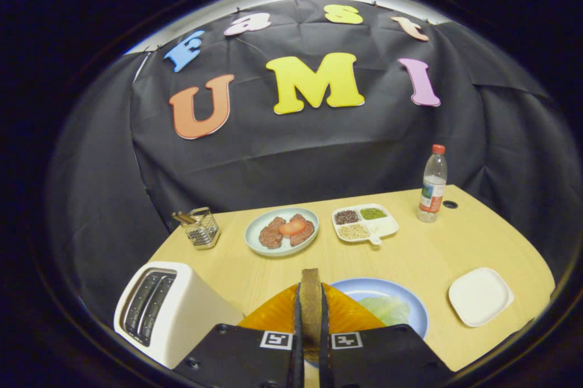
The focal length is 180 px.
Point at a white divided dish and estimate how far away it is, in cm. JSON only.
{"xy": [386, 227], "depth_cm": 42.9}
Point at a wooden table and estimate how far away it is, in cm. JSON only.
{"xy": [437, 252], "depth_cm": 32.8}
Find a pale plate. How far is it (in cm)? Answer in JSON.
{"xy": [260, 222], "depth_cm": 51.2}
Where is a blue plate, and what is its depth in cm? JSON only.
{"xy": [403, 297], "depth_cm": 22.9}
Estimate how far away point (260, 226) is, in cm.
50.2
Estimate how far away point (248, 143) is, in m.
0.620
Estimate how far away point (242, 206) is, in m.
0.730
